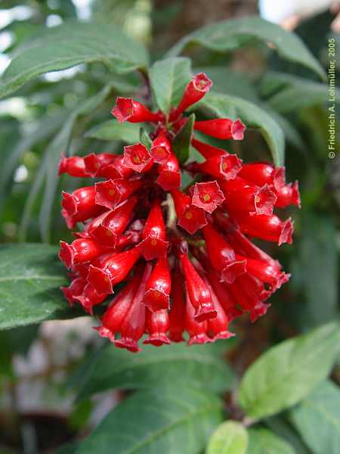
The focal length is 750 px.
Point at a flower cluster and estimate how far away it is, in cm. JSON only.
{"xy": [174, 232], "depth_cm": 19.3}
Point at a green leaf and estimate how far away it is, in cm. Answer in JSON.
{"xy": [153, 369], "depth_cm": 26.5}
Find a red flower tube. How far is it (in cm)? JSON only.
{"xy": [134, 318], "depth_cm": 18.4}
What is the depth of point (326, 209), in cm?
33.3
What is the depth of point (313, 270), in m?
0.31
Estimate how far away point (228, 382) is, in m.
0.28
